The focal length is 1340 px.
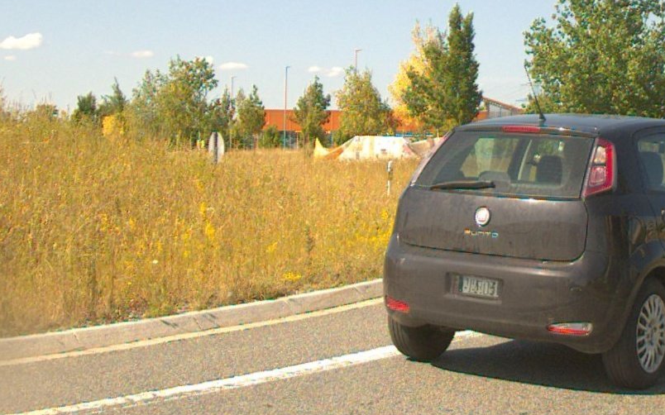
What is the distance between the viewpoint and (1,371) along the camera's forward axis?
7.87 m

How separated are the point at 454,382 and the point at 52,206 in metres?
6.03

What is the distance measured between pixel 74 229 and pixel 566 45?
3781 centimetres

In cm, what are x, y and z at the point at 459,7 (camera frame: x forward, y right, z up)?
(5600, 536, 804)

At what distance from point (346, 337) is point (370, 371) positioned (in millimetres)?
1261

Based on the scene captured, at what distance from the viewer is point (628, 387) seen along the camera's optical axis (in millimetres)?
6949

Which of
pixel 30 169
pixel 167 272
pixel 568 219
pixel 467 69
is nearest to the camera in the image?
pixel 568 219

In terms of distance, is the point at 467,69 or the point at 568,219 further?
the point at 467,69

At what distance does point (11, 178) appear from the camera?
13722 mm

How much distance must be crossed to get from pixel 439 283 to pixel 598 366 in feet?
3.17

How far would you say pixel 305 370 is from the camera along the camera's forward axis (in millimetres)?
7946

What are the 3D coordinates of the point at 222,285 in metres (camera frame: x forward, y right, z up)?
(10.59, -0.85, -0.58)

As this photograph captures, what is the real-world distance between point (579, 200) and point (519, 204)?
0.34 metres

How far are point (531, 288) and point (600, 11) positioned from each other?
147 feet

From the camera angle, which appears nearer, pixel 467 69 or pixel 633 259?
pixel 633 259

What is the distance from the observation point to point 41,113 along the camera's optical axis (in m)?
18.1

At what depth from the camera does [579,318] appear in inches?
271

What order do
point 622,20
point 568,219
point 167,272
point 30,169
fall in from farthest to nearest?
point 622,20, point 30,169, point 167,272, point 568,219

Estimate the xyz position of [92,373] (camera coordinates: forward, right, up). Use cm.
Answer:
(792, -138, -91)

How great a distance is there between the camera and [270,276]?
1076cm

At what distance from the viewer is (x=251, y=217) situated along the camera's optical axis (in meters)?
14.0

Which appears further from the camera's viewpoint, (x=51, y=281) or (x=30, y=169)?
(x=30, y=169)

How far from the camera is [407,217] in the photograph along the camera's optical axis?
24.3 ft
